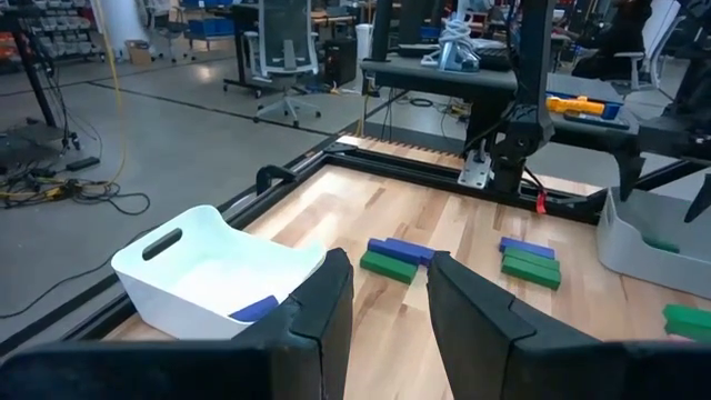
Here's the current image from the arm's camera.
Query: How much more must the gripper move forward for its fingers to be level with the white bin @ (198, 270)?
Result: That'd be 313 mm.
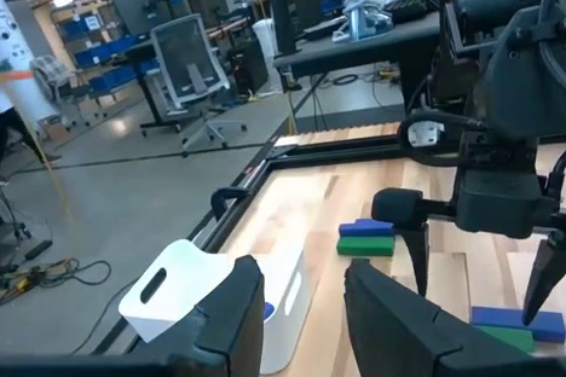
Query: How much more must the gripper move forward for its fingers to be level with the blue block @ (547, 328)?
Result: That'd be 196 mm.
